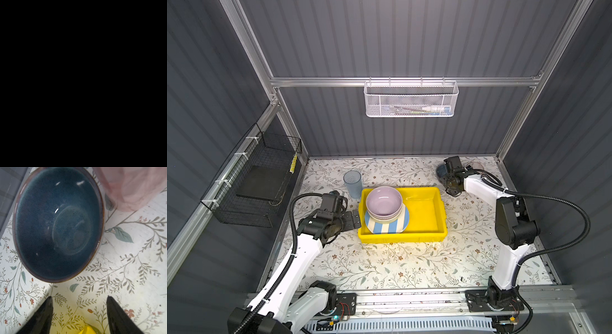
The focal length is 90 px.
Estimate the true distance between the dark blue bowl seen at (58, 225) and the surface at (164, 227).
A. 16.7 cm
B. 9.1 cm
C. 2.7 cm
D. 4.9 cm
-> A. 16.7 cm
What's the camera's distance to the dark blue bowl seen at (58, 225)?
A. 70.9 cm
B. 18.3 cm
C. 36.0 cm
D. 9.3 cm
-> B. 18.3 cm
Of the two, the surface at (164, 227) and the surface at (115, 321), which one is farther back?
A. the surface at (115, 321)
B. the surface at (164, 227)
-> B. the surface at (164, 227)
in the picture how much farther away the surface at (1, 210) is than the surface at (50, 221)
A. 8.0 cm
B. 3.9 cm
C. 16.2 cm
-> A. 8.0 cm
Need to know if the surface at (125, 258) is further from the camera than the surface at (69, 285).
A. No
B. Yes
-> A. No
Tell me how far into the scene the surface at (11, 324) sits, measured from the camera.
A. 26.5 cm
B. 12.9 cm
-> A. 26.5 cm
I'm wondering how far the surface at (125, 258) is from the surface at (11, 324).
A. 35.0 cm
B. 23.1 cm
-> A. 35.0 cm
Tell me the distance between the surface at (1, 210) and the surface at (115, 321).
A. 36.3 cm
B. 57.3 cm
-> A. 36.3 cm
